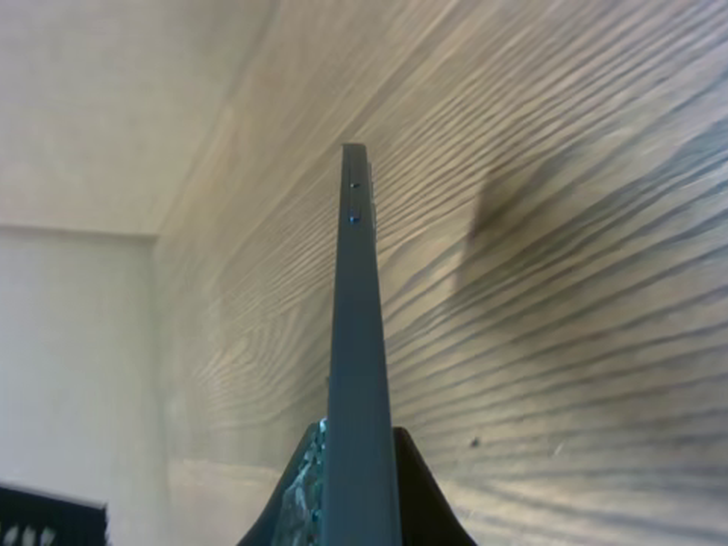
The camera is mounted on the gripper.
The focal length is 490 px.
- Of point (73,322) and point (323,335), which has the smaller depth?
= point (323,335)
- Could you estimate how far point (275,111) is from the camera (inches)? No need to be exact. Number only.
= 16
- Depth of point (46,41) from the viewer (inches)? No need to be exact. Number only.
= 17
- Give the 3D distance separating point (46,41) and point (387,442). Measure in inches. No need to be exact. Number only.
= 20
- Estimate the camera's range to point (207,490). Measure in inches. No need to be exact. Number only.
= 24
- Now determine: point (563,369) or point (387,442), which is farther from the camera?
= point (563,369)
